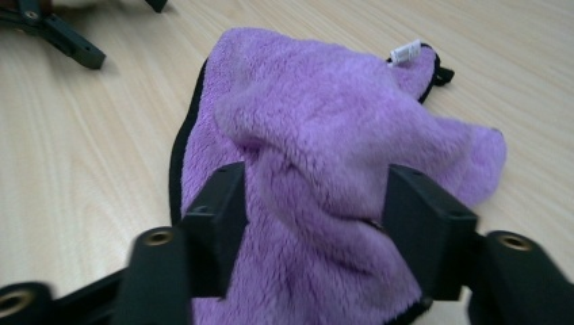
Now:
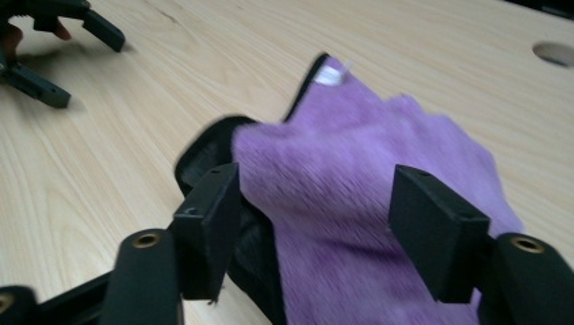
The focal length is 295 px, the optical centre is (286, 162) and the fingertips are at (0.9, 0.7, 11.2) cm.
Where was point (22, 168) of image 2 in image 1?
[48, 133]
